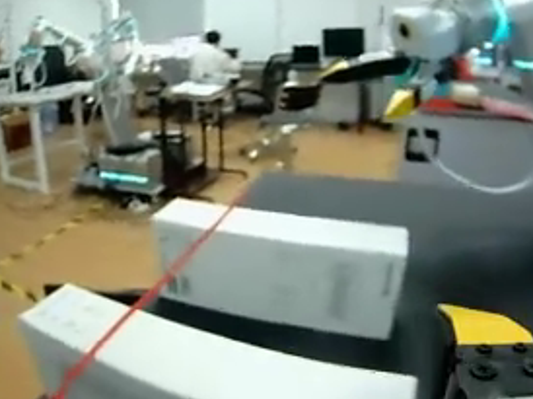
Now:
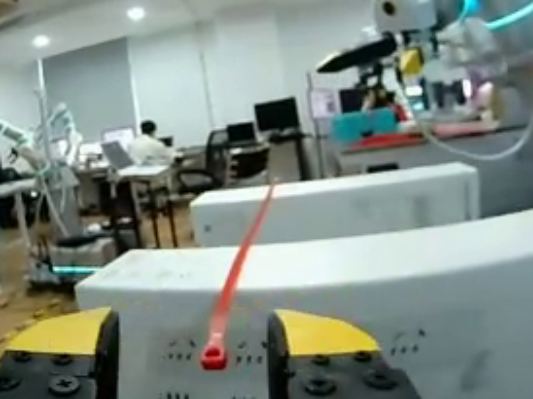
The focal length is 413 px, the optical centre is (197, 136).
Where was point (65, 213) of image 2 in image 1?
[118, 120]
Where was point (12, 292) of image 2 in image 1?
[58, 194]
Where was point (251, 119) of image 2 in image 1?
[318, 43]
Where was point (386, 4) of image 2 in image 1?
[401, 26]
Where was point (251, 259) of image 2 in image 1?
[120, 335]
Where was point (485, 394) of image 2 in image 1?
out of view
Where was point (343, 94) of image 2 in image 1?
hidden
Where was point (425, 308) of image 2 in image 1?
out of view
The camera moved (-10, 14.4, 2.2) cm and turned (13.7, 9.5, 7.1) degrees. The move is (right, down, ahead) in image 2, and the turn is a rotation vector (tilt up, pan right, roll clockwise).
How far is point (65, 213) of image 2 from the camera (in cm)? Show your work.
Same point in image 1: (118, 120)
Lens distortion: too large to triangulate
Depth by eye ≈ 277.7 cm
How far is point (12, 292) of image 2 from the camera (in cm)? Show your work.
Same point in image 1: (58, 194)
Lens distortion: too large to triangulate
Depth by eye ≈ 262.9 cm
